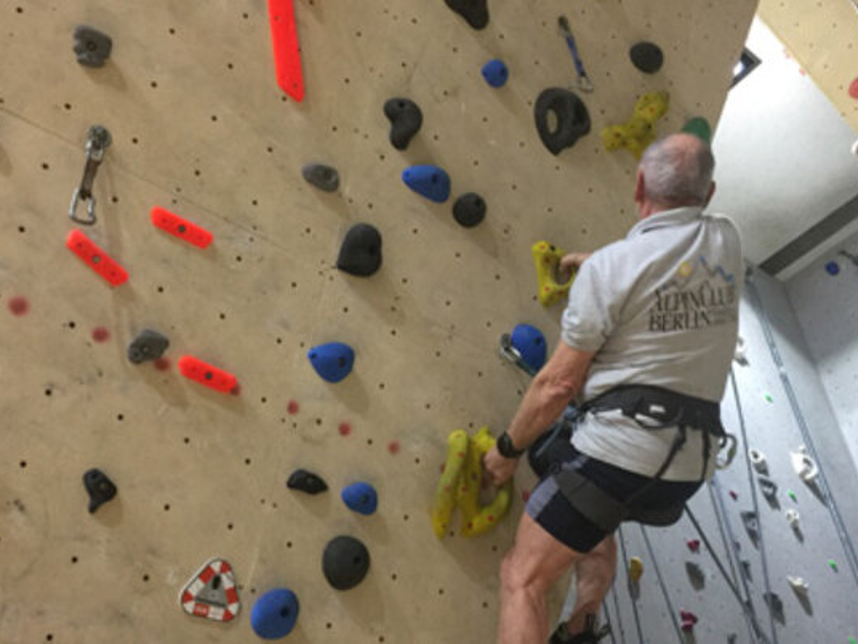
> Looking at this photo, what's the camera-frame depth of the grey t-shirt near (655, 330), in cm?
Roughly 224.5cm.
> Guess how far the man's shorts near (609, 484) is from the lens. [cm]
It's roughly 225.9cm from the lens.
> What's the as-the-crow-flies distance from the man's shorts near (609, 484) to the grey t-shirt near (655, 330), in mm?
Roughly 370mm in a straight line.
